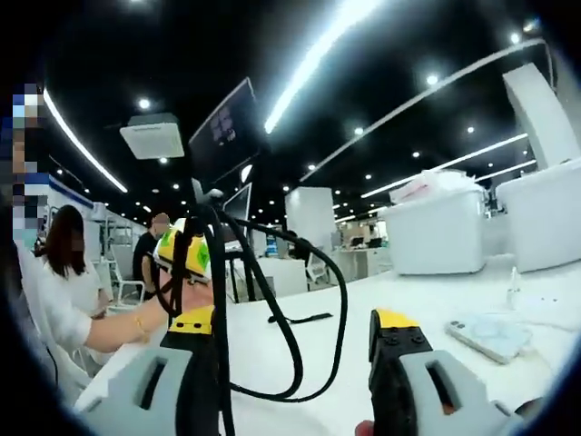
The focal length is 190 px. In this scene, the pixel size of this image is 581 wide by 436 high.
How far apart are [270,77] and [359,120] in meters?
1.787

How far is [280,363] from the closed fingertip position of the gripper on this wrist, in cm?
17.1

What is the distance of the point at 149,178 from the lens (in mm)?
3605

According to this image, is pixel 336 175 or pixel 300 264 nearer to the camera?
pixel 300 264

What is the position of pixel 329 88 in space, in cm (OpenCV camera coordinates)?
(41.6, -188.7, 229.8)

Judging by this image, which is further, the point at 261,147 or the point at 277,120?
the point at 277,120

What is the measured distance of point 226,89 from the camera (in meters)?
1.958

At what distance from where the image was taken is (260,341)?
0.285 metres

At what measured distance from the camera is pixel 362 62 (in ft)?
5.795

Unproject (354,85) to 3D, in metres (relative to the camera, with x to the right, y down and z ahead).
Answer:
(0.770, -1.924, 2.216)

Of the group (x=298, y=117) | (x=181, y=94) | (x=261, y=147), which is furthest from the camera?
(x=298, y=117)

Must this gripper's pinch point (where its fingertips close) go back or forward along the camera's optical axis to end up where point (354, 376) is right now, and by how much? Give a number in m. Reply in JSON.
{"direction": "forward", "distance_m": 0.034}

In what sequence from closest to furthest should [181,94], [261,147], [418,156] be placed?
[261,147]
[181,94]
[418,156]

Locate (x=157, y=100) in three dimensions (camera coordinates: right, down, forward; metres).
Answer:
(-1.997, -1.646, 1.710)

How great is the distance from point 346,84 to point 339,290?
2718mm

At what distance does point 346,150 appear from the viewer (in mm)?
3951

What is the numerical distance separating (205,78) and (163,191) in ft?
12.802

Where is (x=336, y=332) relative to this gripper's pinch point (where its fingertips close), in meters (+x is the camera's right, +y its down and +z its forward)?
(0.052, 0.152, 0.173)

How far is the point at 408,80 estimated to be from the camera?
75.51 inches

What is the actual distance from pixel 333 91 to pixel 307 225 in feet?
11.447

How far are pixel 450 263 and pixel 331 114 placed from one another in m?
3.052

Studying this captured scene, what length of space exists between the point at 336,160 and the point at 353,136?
3.708 feet

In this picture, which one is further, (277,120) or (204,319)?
(277,120)

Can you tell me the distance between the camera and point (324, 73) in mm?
2004

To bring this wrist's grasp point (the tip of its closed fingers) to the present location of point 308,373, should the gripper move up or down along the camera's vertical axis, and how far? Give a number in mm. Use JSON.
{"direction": "down", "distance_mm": 137}

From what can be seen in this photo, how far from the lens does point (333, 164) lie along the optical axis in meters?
4.552

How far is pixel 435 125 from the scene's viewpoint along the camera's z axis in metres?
2.841
